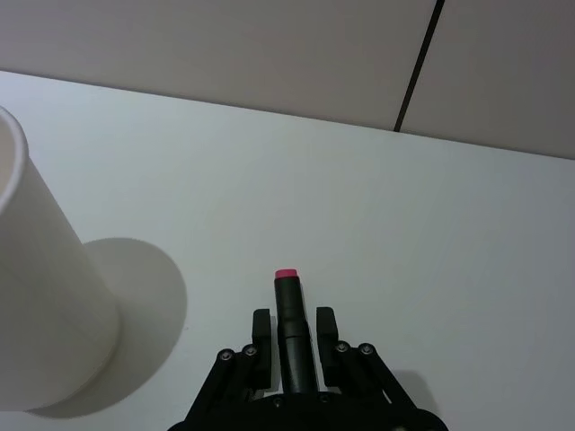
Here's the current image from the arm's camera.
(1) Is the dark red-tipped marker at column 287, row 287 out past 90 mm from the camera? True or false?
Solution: true
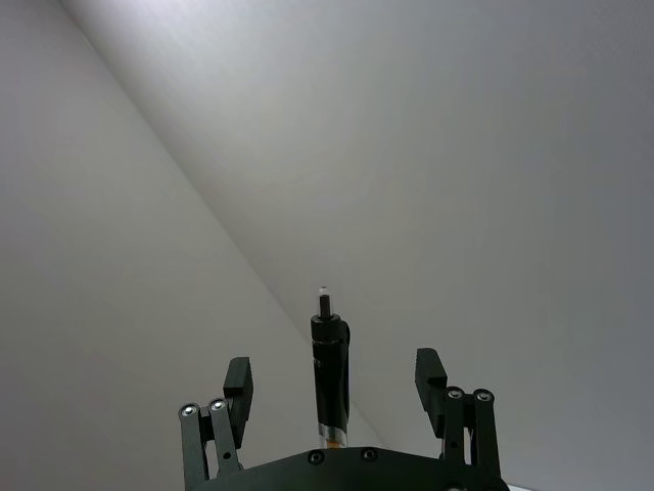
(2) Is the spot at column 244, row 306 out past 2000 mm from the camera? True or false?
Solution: false
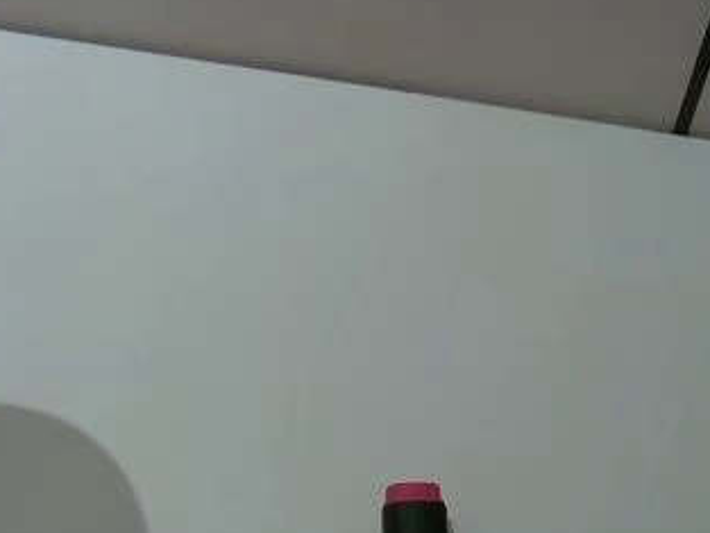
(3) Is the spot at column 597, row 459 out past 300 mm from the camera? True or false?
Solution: false
